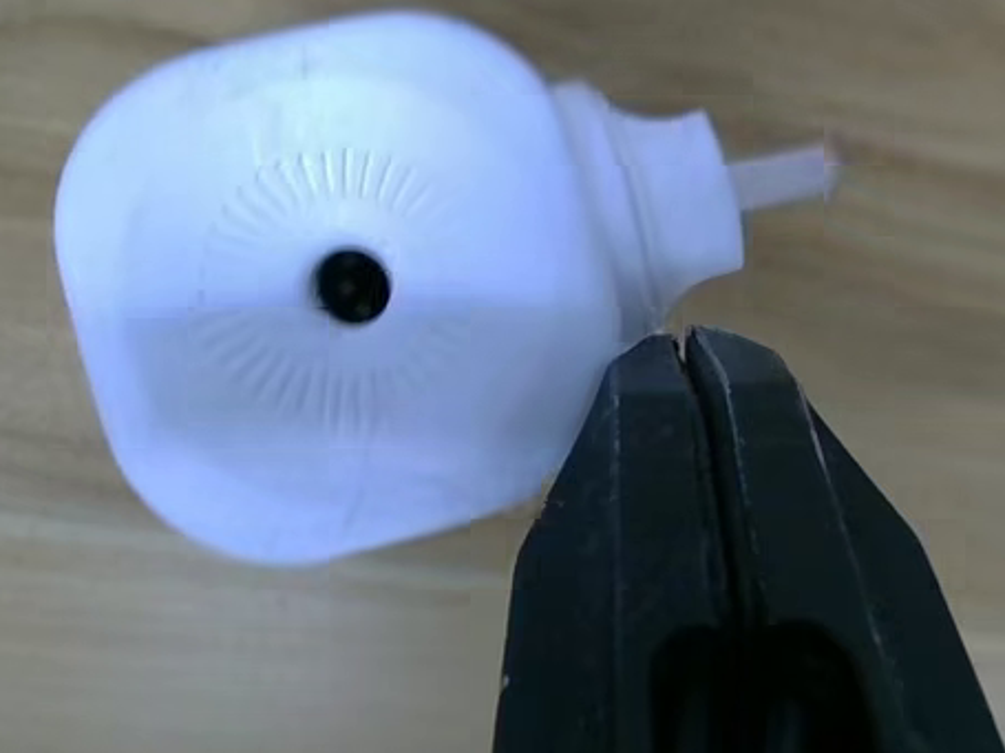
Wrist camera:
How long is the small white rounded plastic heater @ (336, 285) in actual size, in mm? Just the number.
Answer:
103
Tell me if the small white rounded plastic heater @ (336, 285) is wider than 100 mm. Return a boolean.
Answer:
false
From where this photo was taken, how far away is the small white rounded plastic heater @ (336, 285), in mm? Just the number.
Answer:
95
